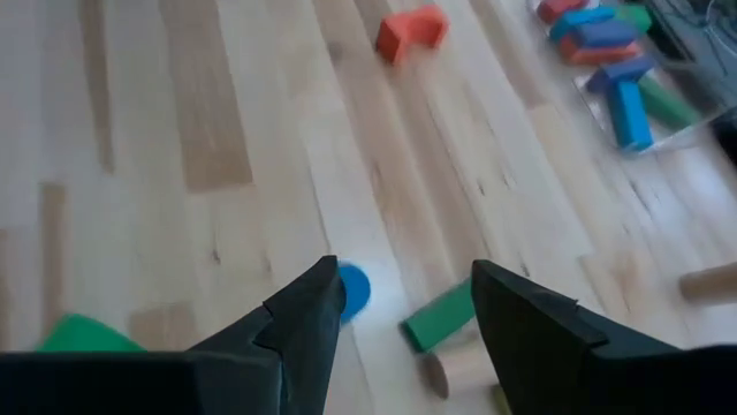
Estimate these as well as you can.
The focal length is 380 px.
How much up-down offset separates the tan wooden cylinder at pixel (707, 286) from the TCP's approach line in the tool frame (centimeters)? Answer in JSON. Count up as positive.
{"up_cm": -11.1}
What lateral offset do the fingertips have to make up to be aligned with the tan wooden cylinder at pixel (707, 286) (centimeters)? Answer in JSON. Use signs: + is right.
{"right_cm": 26.0}
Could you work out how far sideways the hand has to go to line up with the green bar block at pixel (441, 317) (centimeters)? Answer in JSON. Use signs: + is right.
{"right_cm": 3.3}
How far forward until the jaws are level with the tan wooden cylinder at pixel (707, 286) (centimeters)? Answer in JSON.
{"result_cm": 16.7}
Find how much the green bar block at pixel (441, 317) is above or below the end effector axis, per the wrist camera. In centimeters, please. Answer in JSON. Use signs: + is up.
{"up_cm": -10.3}
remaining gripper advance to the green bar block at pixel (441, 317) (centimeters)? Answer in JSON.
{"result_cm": 11.7}
